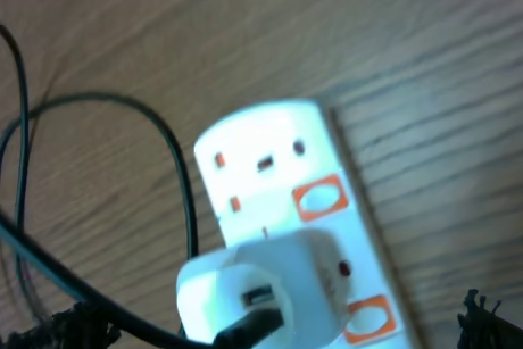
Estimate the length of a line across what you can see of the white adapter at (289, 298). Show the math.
Actual size ≈ 6.8 cm
Opposite edges: (183, 325), (347, 284)
Size in the image = √((347 - 183)² + (325 - 284)²) = 169 px
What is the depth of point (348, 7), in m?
0.172
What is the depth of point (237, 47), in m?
0.198
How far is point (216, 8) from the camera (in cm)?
20.2
